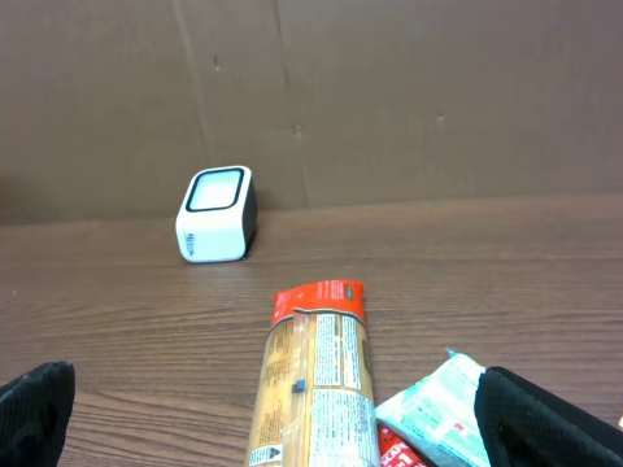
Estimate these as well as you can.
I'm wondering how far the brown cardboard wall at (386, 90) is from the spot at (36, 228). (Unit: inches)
In the real scene, the spot at (36, 228) and the brown cardboard wall at (386, 90) are separated by 26.4in, point to point.
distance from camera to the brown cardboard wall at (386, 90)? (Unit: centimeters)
The brown cardboard wall at (386, 90) has a depth from the camera of 56.0cm.
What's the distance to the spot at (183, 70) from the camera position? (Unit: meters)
From where the picture was taken, the spot at (183, 70) is about 0.601m away.
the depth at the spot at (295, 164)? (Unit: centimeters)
The distance from the camera to the spot at (295, 164) is 63.3cm.
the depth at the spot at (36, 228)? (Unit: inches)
Looking through the camera, the spot at (36, 228) is about 29.7in away.
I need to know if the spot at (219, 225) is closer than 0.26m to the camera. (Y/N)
N.
